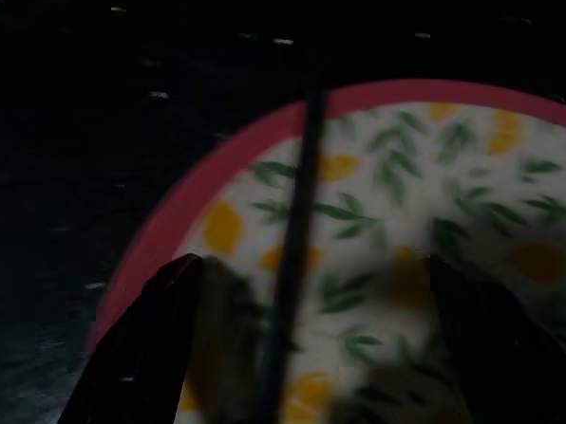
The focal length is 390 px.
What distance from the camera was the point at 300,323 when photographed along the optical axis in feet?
0.381

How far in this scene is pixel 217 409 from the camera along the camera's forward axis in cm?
10.5

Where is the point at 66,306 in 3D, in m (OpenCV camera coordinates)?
(-0.071, 0.031, 0.124)

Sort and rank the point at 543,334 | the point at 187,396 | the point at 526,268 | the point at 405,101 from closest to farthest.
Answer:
the point at 543,334 < the point at 187,396 < the point at 526,268 < the point at 405,101

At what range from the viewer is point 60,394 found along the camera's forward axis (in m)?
0.113

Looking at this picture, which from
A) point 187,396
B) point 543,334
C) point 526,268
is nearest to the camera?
point 543,334

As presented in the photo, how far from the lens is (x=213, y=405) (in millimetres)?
105

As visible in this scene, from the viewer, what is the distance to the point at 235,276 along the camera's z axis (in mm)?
120

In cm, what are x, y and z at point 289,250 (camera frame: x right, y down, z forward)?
(0.2, 1.3, 12.5)

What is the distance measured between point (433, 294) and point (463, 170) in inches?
1.95

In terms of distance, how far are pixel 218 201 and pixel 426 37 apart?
5.07 inches

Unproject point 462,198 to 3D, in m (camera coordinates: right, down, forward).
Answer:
(0.064, -0.005, 0.136)

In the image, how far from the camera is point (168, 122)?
158 millimetres

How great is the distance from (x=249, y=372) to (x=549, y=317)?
0.309ft

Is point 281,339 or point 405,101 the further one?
point 405,101

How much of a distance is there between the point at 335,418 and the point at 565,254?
0.305ft

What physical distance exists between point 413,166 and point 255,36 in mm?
97

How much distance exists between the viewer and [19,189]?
0.145 meters

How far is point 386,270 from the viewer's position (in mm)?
125

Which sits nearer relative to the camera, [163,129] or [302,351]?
[302,351]

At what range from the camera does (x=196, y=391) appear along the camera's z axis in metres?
0.106

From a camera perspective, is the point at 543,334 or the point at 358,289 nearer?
the point at 543,334

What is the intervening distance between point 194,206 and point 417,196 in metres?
0.078
